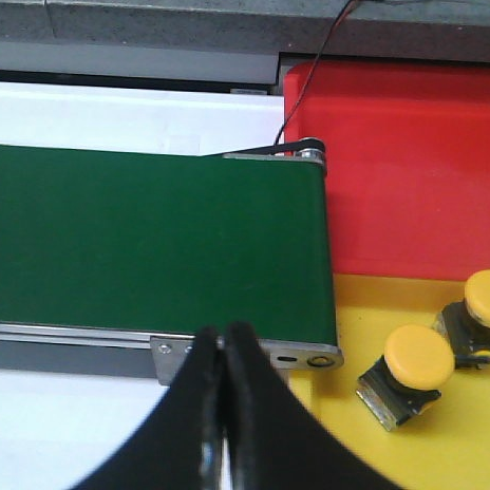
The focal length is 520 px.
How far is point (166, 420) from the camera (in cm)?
7.6
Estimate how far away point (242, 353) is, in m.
0.097
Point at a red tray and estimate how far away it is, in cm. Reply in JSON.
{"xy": [444, 154], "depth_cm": 50.0}
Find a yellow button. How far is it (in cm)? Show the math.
Position in the image: (417, 355)
Opposite edges: (396, 379), (440, 335)
Size in pixels = sqrt((440 - 396)**2 + (379 - 335)**2) = 62 px
Real size ~ 3.8 cm
Depth = focal length * real size / size in pixels = 520 * 3.8 / 62 = 31.9 cm
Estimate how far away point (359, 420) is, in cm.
34.4
